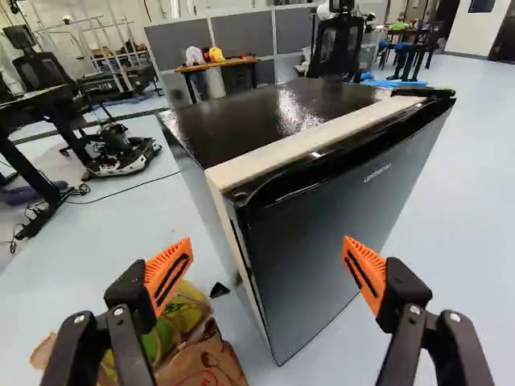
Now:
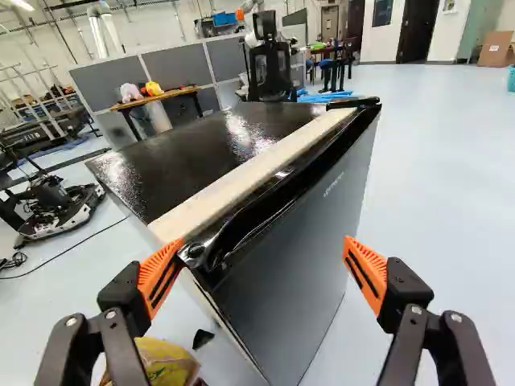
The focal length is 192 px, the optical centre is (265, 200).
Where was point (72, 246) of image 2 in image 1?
[127, 188]
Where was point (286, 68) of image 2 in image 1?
[356, 47]
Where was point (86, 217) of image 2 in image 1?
[142, 166]
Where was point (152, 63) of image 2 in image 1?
[219, 28]
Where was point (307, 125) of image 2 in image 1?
[365, 108]
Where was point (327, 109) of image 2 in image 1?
[392, 95]
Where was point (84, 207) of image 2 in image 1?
[142, 157]
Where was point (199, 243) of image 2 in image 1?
[243, 190]
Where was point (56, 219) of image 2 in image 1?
[118, 162]
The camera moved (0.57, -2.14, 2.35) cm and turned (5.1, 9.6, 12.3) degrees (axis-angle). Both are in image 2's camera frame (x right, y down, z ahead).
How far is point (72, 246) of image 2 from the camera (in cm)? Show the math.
Match in image 1: (127, 188)
Lens distortion: small
Without the rotation = (127, 188) rotated by (-5.1, -9.6, -12.3) degrees = (73, 243)
Disparity in y = 243 - 246 = -3 px, too small to triangulate
Estimated depth ~ 141.8 cm
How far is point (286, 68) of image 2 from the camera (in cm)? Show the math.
Match in image 1: (356, 47)
Lens distortion: small
Without the rotation = (356, 47) rotated by (-5.1, -9.6, -12.3) degrees = (287, 69)
Disparity in x = 287 - 286 = 1 px, too small to triangulate
Estimated depth ~ 176.7 cm
